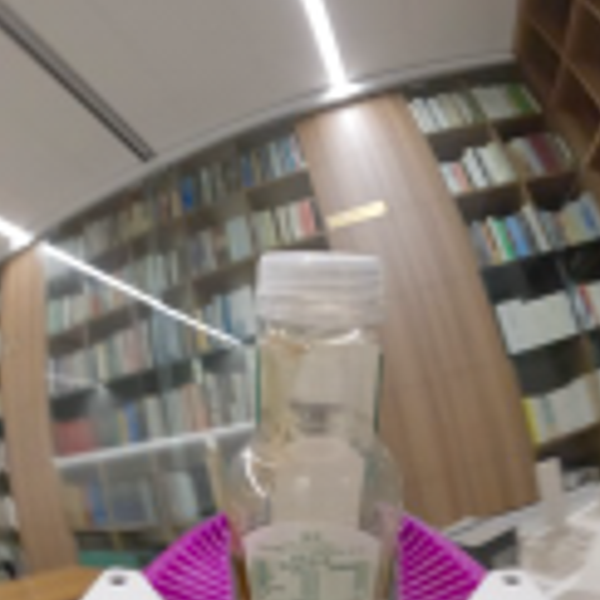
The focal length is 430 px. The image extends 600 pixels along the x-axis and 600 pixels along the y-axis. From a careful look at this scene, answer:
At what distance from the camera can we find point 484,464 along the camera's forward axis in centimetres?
189.5

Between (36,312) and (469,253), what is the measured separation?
321.8 cm

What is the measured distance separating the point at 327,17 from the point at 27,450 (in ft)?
12.14

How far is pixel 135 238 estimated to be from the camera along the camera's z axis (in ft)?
9.65

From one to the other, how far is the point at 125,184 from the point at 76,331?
3.847ft

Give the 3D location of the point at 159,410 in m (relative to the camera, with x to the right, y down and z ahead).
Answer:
(-0.868, 0.665, 2.492)

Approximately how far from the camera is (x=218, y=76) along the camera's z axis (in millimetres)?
2507

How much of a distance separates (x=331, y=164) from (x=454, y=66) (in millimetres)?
1206

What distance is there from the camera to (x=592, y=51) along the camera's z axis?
68.79 inches

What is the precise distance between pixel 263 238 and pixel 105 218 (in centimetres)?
140.7

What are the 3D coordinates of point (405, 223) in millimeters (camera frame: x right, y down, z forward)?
(602, -446, 2398)

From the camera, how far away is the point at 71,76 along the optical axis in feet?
6.95

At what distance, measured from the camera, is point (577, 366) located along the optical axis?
211.1cm

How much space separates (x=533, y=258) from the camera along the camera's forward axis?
7.236ft

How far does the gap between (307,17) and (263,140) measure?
38.28 inches

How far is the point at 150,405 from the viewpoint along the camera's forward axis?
8.264 ft

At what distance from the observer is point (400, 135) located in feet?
8.52

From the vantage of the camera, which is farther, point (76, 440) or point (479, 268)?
point (76, 440)

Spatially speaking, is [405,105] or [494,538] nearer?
[494,538]

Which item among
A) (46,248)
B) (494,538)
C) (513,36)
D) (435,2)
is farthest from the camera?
(46,248)

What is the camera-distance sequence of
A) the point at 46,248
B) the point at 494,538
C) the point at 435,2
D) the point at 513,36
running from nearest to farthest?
1. the point at 494,538
2. the point at 435,2
3. the point at 513,36
4. the point at 46,248

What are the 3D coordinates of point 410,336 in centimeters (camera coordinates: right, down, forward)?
(58.0, 18.6, 220.2)

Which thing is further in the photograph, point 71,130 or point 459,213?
point 71,130
